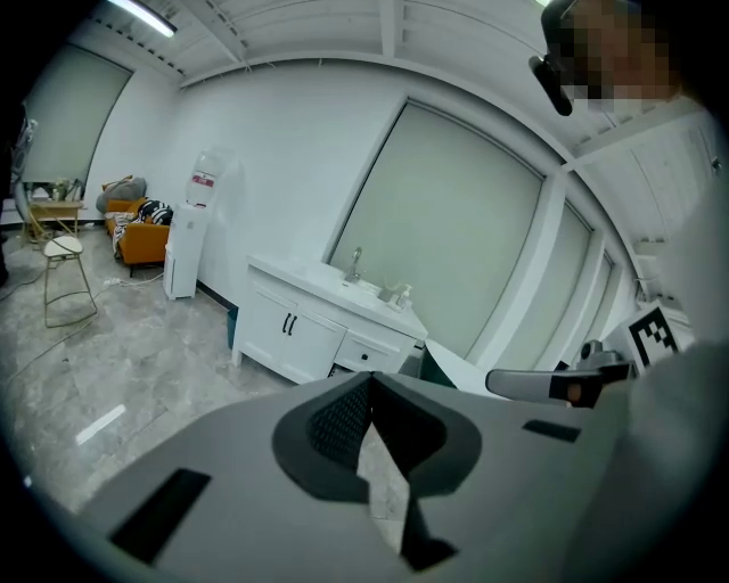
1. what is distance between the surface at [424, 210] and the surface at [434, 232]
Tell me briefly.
21 centimetres or so.
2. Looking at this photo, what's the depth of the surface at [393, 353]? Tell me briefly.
Maybe 86 centimetres.
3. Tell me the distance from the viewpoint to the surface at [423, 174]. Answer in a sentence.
That's 127 centimetres.
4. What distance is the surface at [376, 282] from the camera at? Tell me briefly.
Estimated at 145 centimetres.
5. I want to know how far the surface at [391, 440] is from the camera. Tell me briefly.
8 centimetres from the camera.
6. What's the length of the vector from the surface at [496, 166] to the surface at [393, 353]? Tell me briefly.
About 188 centimetres, straight-line.
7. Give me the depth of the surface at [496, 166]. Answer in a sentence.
The camera is 119 centimetres from the surface at [496, 166].
